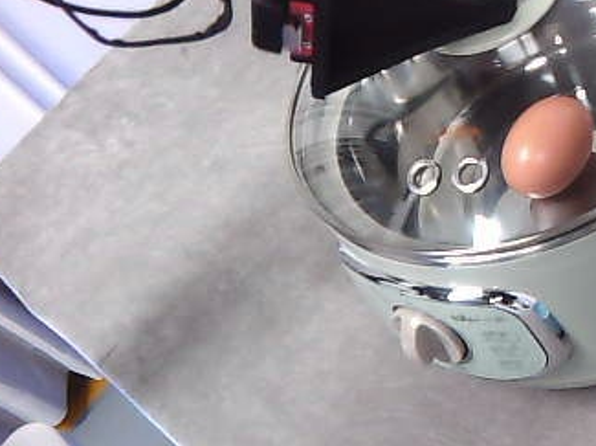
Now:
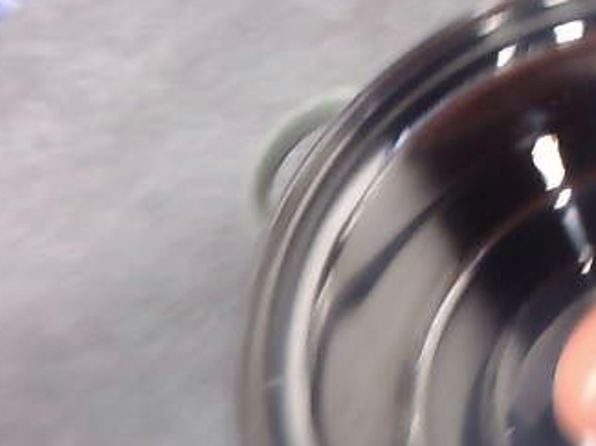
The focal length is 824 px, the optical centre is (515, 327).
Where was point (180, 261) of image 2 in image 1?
[237, 190]
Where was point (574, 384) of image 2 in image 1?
[513, 157]
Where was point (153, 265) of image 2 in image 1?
[216, 196]
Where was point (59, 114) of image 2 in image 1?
[134, 114]
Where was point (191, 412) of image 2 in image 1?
[254, 281]
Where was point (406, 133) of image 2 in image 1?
hidden
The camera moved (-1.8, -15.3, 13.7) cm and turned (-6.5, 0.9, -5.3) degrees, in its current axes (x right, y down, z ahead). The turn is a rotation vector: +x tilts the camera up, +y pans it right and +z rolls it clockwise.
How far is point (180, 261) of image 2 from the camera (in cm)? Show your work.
Same point in image 1: (237, 190)
Lens distortion: small
Corrected for the turn = (237, 190) rotated by (6.5, -0.9, 5.3) degrees = (233, 64)
Disparity in y = 64 − 261 = -197 px
Pixels from centre = 64 − 327 = -263 px
Depth = (focal length × move down − pixels from centre × move ahead) ÷ disparity = (824 × (-15.3) − (-263) × 13.7) ÷ (-197) = (-12607.2 − (-3603.1)) ÷ (-197) = -9004.1 ÷ (-197) = 45.7 cm
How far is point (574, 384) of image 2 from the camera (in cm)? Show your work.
Same point in image 1: (513, 157)
Lens distortion: small
Corrected for the turn = (513, 157) rotated by (6.5, -0.9, 5.3) degrees = (520, 57)
Disparity in y = 57 − 384 = -327 px
Pixels from centre = 57 − 327 = -270 px
Depth = (focal length × move down − pixels from centre × move ahead) ÷ disparity = (824 × (-15.3) − (-270) × 13.7) ÷ (-327) = (-12607.2 − (-3699)) ÷ (-327) = -8908.2 ÷ (-327) = 27.2 cm
